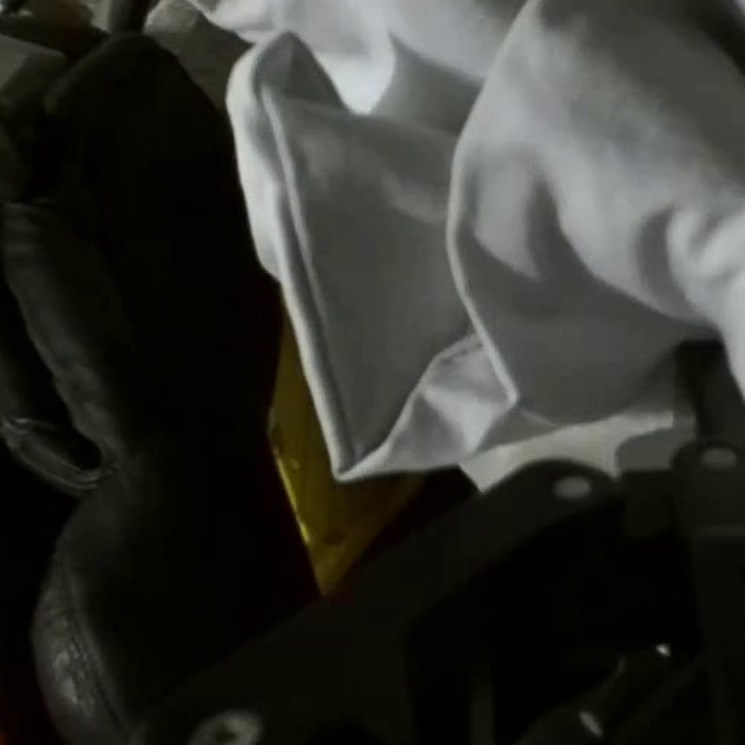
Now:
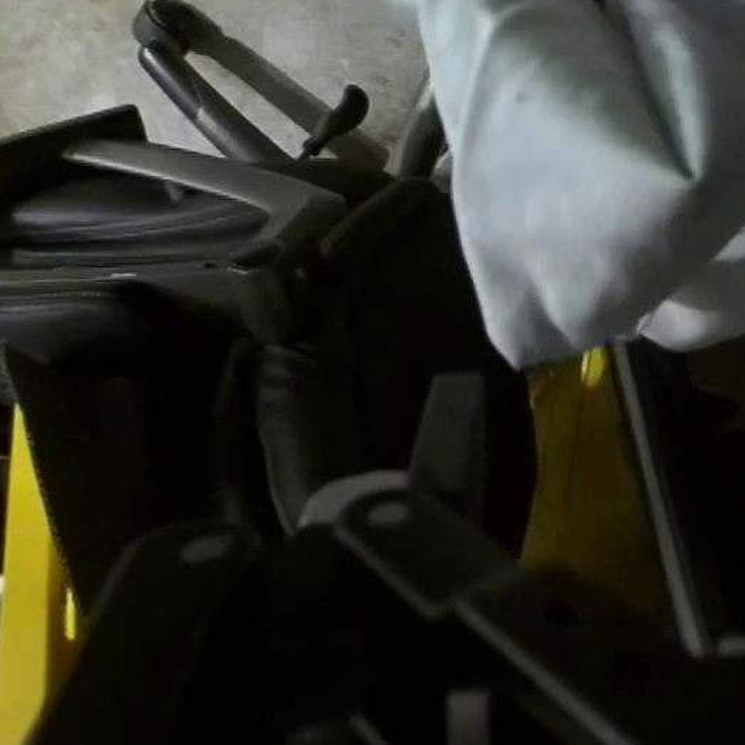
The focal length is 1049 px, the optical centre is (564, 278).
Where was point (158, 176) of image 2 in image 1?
out of view
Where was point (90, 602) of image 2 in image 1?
out of view
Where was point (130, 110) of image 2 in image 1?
out of view
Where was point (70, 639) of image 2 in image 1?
out of view
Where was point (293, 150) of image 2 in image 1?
out of view
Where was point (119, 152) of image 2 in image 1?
out of view
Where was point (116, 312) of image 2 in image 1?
out of view
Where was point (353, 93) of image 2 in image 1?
out of view
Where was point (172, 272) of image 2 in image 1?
out of view
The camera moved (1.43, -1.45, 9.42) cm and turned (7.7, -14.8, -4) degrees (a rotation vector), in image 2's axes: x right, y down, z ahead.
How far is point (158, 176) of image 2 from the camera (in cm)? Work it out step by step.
In image 1: out of view, so can't triangulate
Depth ≈ 89.3 cm
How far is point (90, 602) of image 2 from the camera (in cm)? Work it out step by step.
In image 1: out of view, so can't triangulate
Depth ≈ 58.6 cm
